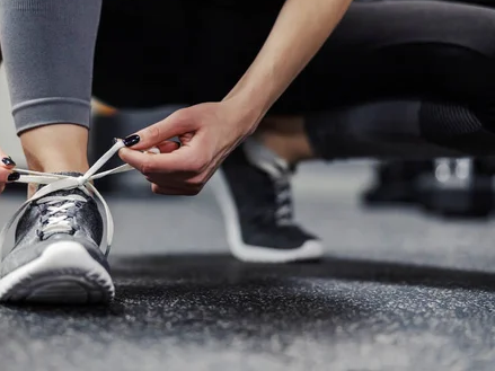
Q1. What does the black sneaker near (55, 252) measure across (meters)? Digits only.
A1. 0.105

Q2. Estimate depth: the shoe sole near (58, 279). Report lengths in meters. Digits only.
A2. 0.971

